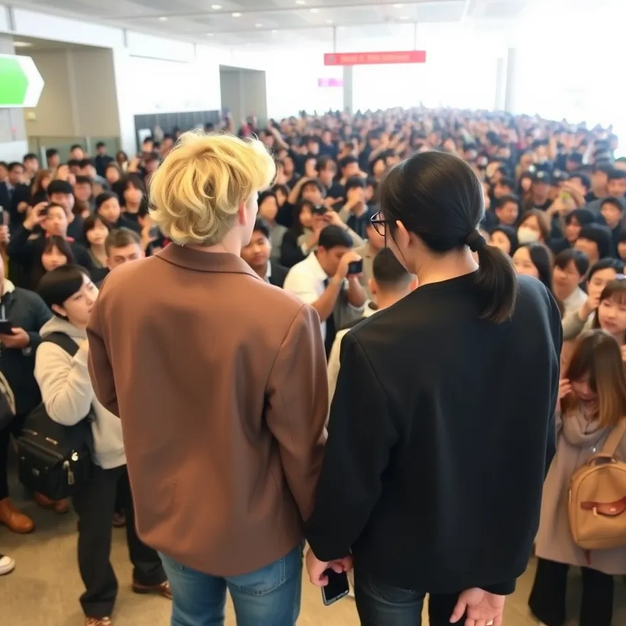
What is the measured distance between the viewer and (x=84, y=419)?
87.1 inches

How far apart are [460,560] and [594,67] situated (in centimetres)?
2478

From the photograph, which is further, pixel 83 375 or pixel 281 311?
pixel 83 375

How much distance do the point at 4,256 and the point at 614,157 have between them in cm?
849

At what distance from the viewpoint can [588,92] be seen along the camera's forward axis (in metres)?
23.1

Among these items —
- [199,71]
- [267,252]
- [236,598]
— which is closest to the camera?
[236,598]

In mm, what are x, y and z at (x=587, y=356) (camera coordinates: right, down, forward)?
(957, 153, 2117)

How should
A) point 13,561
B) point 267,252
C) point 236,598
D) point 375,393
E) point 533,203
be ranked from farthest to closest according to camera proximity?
point 533,203 > point 267,252 > point 13,561 > point 236,598 > point 375,393

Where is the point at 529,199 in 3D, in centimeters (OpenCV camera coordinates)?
(203, -106, 573)

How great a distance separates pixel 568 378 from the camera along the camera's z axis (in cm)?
219

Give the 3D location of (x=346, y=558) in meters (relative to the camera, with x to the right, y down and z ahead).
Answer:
(0.08, 0.57, 1.41)

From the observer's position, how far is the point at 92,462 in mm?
2264

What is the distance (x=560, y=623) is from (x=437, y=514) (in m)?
1.53

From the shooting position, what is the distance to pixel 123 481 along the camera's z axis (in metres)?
2.57

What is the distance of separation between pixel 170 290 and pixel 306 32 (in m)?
14.6

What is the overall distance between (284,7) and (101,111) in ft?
15.4

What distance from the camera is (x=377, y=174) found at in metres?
7.50

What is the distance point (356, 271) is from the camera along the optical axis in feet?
10.3

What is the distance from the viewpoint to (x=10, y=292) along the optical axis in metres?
2.97

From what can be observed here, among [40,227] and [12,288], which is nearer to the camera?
[12,288]

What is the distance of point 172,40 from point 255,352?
16.0m

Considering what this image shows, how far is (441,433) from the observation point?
3.76ft

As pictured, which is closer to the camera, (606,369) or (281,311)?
(281,311)
